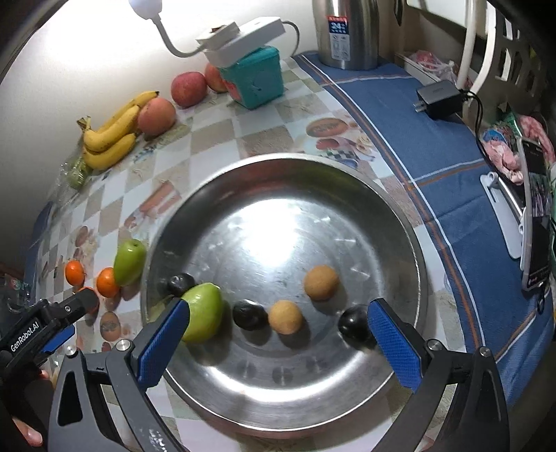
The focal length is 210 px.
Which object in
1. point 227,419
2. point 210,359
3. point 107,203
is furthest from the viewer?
point 107,203

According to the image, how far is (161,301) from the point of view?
0.566 ft

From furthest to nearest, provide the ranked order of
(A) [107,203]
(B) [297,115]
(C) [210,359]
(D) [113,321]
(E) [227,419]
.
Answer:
1. (A) [107,203]
2. (B) [297,115]
3. (D) [113,321]
4. (C) [210,359]
5. (E) [227,419]

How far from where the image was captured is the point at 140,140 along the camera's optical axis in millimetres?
331

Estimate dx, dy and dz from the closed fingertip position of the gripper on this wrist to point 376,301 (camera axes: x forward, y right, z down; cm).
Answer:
(-2.7, 5.2, -0.3)

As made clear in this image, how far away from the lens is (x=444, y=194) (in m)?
0.17

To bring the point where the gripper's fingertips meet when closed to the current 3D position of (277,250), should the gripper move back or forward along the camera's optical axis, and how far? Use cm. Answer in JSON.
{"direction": "forward", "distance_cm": 6.1}

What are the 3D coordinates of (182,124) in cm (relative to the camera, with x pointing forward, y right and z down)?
(30.8, -16.6, -20.2)

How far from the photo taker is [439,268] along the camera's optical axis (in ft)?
0.49

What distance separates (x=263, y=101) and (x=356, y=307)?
30.3cm

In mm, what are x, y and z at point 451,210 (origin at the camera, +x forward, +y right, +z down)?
(168, 185, -31)

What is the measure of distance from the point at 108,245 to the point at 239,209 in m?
0.22

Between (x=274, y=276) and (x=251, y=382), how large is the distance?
95 millimetres

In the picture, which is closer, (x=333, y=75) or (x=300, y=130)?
(x=300, y=130)

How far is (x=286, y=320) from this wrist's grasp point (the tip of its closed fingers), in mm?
27

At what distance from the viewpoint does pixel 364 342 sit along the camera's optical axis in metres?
0.14

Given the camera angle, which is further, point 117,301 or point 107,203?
point 107,203

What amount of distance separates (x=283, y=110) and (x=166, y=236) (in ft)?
0.76

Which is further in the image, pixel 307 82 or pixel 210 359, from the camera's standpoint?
pixel 307 82

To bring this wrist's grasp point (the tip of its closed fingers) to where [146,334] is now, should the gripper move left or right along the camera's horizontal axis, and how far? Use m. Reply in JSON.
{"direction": "left", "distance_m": 0.056}

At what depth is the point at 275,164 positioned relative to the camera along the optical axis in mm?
191

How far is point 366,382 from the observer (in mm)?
117

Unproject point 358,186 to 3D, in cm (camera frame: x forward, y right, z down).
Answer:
(16.6, 6.8, -4.4)

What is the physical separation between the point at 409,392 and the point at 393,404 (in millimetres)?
17

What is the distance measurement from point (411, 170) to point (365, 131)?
0.254 ft

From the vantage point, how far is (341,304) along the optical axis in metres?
0.16

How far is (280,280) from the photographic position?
0.18 meters
